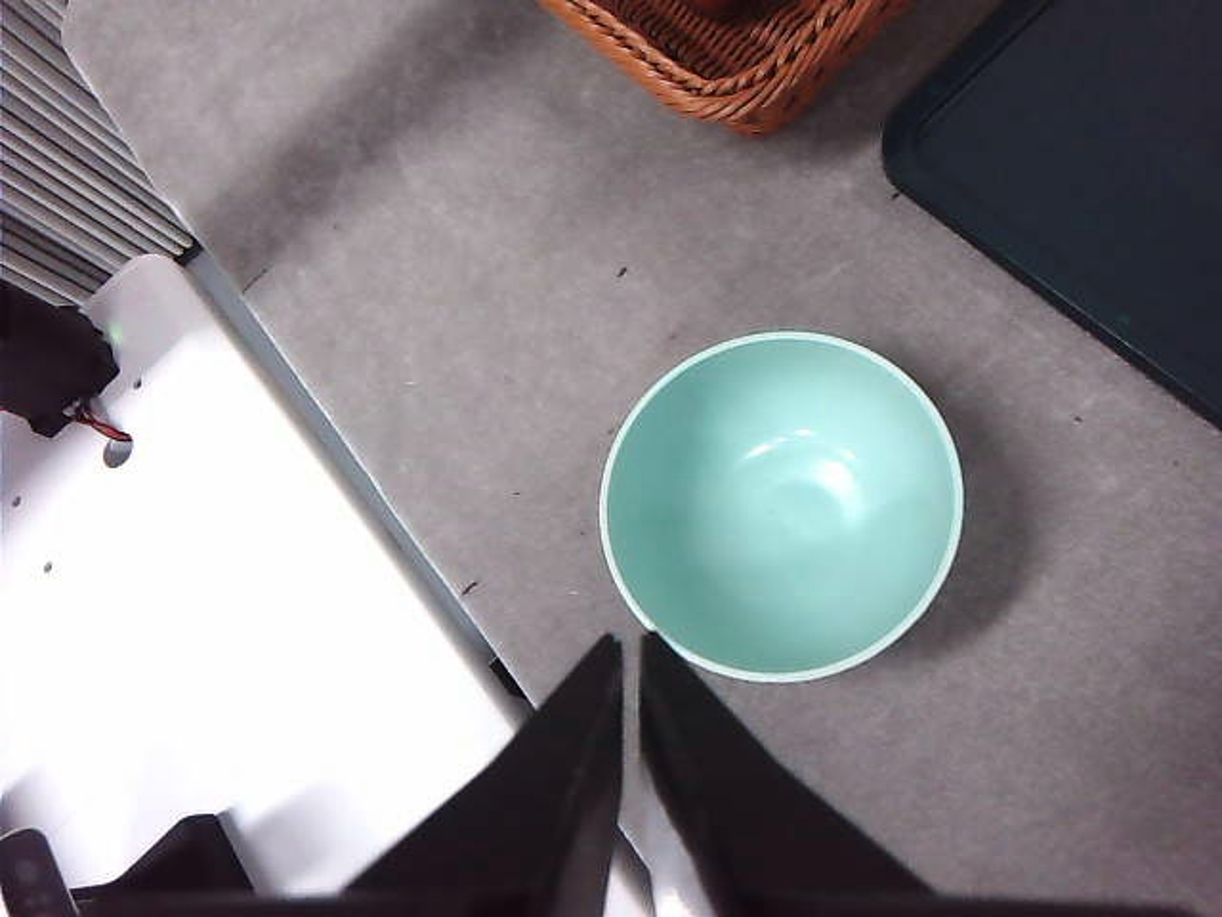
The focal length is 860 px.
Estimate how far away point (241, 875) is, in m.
0.358
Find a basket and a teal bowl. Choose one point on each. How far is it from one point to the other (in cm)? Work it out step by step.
Basket: pixel (778, 67), depth ~ 32.2 cm
Teal bowl: pixel (783, 495), depth ~ 33.0 cm
Difference in the image plane ~ 16.0 cm
Depth difference = 33.0 - 32.2 = 0.8 cm
Total distance = sqrt(difference in the image plane**2 + depth difference**2) = sqrt(16.0**2 + 0.8**2) = 16.0 cm
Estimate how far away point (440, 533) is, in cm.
38.3
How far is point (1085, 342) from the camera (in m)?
0.321
